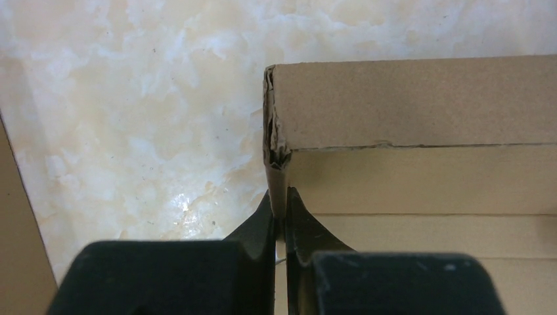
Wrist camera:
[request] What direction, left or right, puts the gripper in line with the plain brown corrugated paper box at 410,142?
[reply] The plain brown corrugated paper box at 410,142? right.
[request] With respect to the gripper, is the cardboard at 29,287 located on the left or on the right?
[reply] Looks like left.
